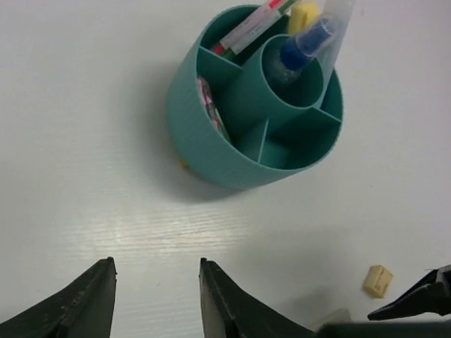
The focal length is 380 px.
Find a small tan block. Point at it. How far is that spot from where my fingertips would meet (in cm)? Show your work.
Where the fingertips would meet: pixel (156, 269), depth ≈ 14.9 cm
Small tan block: pixel (379, 277), depth ≈ 43.3 cm
Forward = object depth − fingertip depth = 43.3 − 14.9 = 28.4 cm
Right of the fingertips ≈ 24.6 cm
Down from the fingertips ≈ 4.5 cm
Straight-line distance = √(forward² + right² + down²) = √(28.4² + 24.6² + 4.5²) = 37.8 cm
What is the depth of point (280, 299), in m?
0.392
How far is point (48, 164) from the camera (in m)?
0.331
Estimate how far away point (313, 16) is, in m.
0.315
